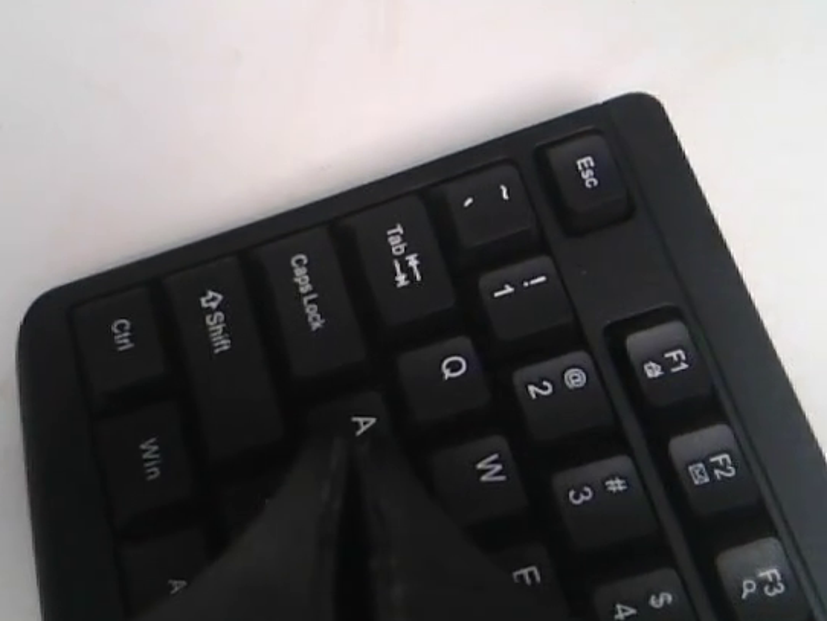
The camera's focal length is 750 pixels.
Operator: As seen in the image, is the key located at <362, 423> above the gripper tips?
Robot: yes
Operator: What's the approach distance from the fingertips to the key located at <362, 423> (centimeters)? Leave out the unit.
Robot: 2.2
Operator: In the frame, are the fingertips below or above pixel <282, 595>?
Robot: above
